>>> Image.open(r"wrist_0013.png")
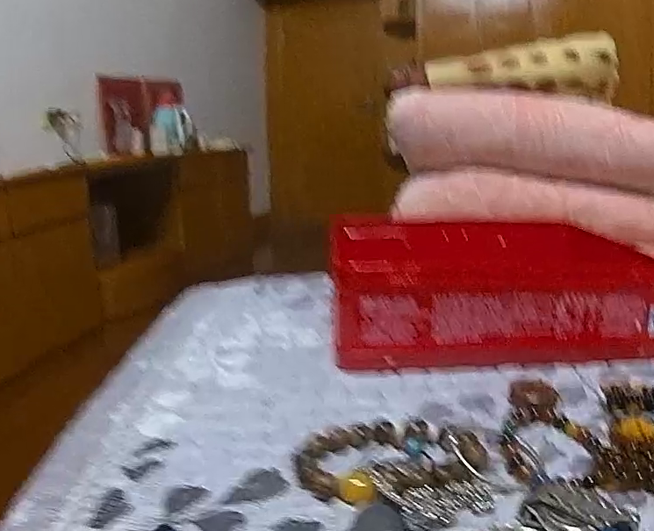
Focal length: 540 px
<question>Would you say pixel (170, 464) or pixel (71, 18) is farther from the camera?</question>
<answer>pixel (71, 18)</answer>
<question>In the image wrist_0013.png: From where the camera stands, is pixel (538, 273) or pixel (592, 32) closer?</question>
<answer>pixel (538, 273)</answer>
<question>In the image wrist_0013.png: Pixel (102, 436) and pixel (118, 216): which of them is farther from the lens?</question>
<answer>pixel (118, 216)</answer>
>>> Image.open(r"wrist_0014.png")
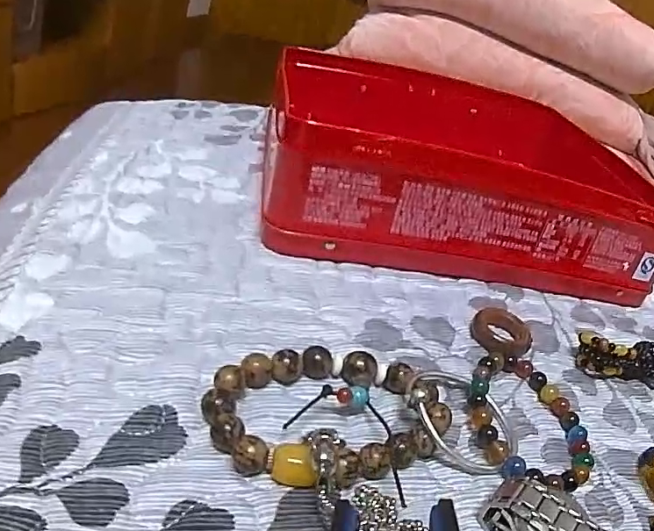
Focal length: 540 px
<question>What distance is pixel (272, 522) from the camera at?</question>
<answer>0.14 m</answer>
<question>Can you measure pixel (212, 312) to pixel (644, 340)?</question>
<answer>0.24 m</answer>
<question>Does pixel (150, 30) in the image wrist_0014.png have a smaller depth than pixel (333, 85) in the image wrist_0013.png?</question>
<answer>yes</answer>
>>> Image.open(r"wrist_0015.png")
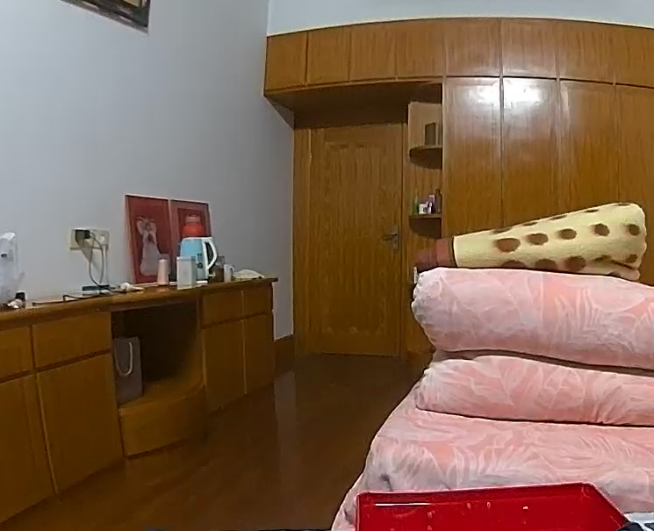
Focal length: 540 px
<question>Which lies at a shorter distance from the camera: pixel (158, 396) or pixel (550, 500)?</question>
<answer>pixel (550, 500)</answer>
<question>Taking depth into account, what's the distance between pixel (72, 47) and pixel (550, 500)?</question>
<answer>2.53 m</answer>
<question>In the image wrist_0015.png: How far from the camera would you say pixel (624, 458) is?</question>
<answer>0.83 m</answer>
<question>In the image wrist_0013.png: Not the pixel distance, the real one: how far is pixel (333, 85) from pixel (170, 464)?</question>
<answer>4.06 m</answer>
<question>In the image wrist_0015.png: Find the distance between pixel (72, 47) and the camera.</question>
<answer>2.15 m</answer>
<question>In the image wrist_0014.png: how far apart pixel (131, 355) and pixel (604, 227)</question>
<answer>0.25 m</answer>
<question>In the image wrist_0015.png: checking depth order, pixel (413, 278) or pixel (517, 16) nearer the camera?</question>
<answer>pixel (517, 16)</answer>
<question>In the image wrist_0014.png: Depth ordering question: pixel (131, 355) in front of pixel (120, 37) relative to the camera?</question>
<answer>yes</answer>
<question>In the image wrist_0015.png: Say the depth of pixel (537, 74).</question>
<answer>3.27 m</answer>
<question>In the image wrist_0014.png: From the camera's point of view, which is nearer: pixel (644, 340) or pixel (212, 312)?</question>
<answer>pixel (212, 312)</answer>
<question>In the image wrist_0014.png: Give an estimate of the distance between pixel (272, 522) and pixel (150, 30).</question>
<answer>2.66 m</answer>
